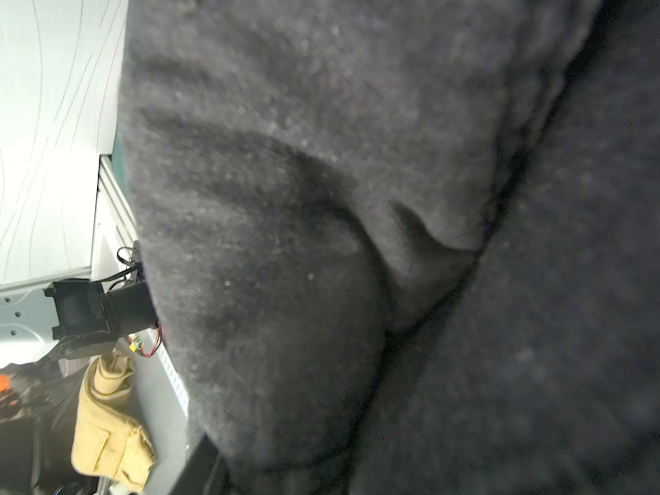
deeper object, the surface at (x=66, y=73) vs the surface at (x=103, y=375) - The surface at (x=103, y=375).
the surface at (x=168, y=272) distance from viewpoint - 6.5 centimeters.
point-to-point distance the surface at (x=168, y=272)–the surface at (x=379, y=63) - 5.2 centimeters.
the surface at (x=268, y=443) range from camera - 6.8 centimeters.
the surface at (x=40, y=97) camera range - 44.0 centimeters.
